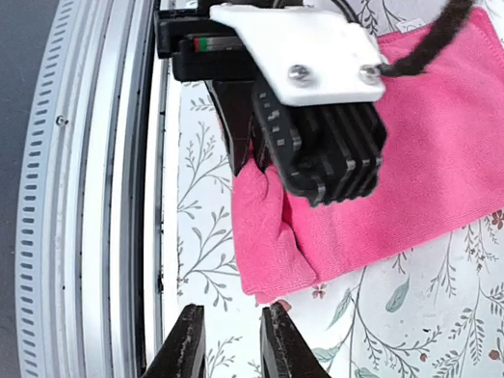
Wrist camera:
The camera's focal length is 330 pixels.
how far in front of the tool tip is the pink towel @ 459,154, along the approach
Around 0.104 m to go.
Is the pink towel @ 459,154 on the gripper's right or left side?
Right.
